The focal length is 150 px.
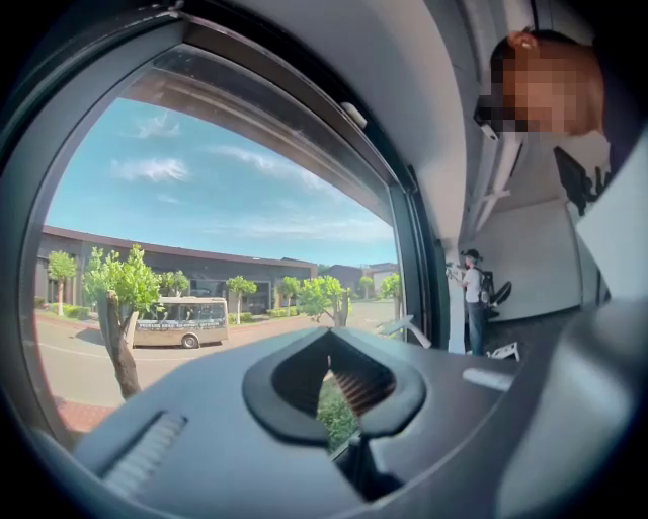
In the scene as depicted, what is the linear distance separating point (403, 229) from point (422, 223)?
0.272ft

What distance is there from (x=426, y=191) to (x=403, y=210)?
309 millimetres

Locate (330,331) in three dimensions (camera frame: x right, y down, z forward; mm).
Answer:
(4, 50, 96)

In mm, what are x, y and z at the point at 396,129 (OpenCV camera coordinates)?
(225, -402, 374)

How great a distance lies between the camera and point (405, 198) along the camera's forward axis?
560 mm

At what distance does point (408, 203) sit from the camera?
1.815 feet

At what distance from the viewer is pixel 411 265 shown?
0.517 m

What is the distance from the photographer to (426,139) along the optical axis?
391mm

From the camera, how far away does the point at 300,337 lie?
0.088 m

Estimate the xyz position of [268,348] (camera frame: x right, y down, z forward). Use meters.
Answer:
(-0.031, 0.050, 0.074)

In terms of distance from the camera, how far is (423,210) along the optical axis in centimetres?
54.1

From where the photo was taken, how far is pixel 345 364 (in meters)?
0.085

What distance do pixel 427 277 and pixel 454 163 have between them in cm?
50.0

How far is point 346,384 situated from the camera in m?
0.086

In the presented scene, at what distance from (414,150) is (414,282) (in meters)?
0.485

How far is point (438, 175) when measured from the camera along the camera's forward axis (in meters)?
0.562
